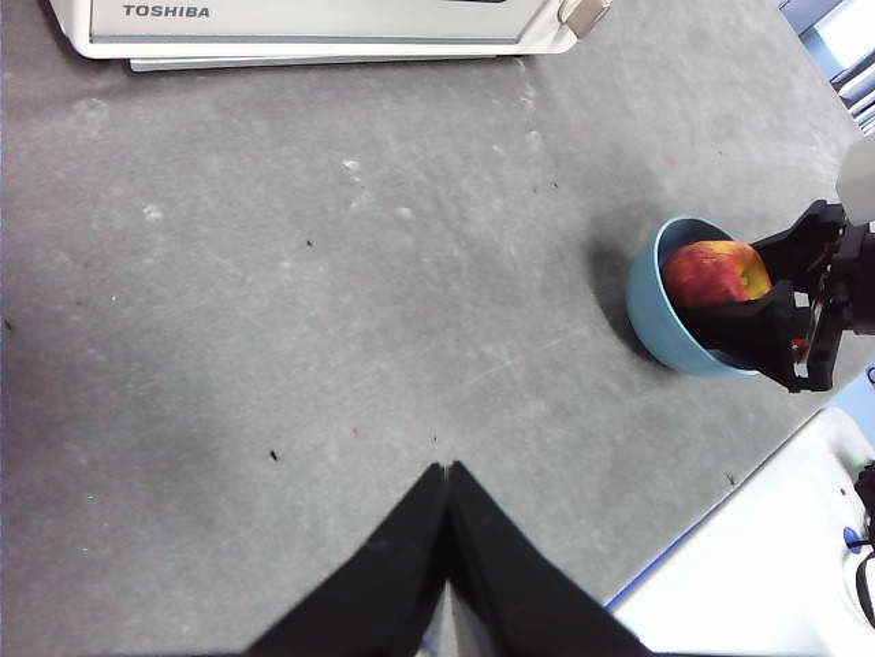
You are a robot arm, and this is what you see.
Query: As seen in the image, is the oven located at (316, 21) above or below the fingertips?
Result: In the image, the oven located at (316, 21) is above the fingertips.
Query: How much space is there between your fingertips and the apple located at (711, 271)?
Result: The apple located at (711, 271) sits 0.340 meters from the gripper's fingertips.
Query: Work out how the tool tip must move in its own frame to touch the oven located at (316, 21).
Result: In the gripper's own frame, the offset from the fingertips to the oven located at (316, 21) is 0.077 meters left, 0.112 meters up and 0.295 meters forward.
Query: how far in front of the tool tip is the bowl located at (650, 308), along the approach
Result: Measured along the approach axis, the fingertips are short of the bowl located at (650, 308) by 0.287 meters.
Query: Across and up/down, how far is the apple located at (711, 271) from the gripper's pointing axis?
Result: The sideways and vertical offset from the gripper's axis to the apple located at (711, 271) is 0.172 meters right and 0.037 meters down.
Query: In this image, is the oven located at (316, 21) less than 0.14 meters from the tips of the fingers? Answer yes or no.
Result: no
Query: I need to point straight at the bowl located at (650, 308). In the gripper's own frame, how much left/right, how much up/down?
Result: The alignment correction needed for the bowl located at (650, 308) in the tool frame is 0.133 meters right and 0.061 meters down.
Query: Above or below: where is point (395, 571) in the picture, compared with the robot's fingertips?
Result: Point (395, 571) appears below the robot's fingertips in the picture.
